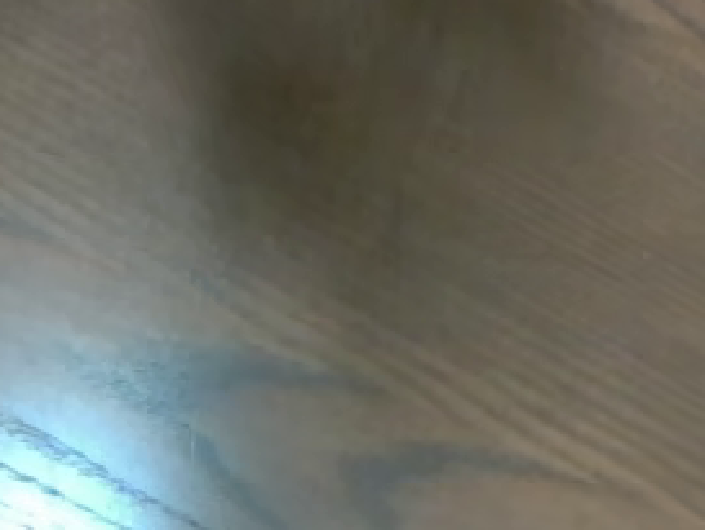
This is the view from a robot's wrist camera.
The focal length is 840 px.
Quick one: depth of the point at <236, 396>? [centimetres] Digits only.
33.2
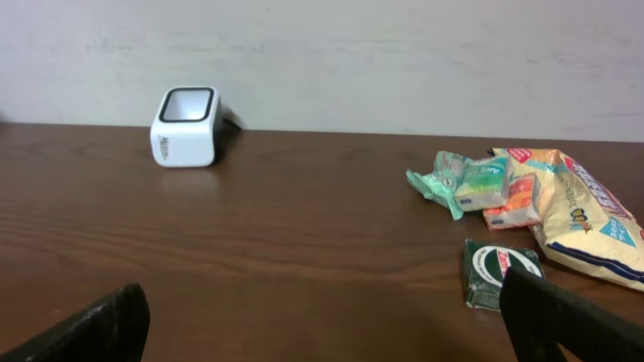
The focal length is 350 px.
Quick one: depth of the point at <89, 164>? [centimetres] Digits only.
51.3
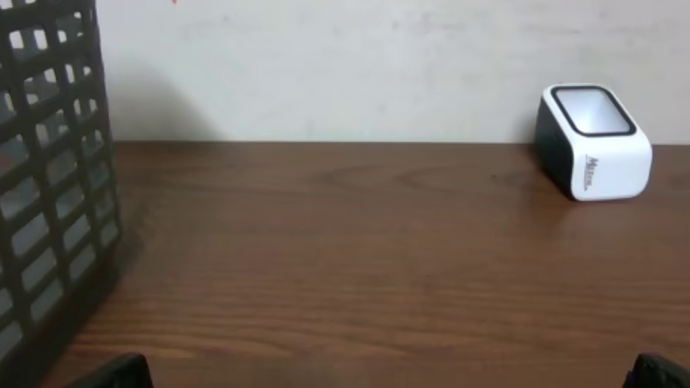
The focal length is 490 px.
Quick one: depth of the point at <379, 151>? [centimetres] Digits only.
59.7
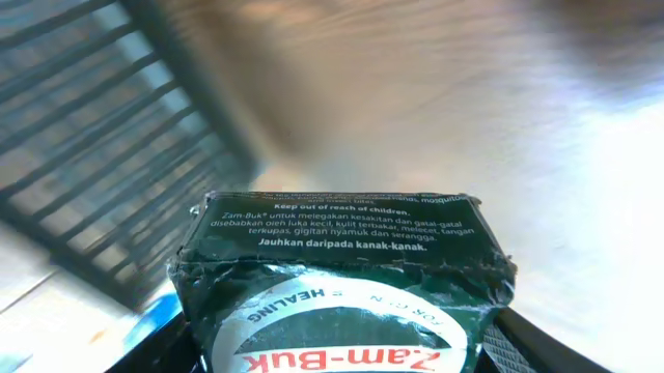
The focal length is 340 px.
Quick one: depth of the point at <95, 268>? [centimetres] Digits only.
39.7
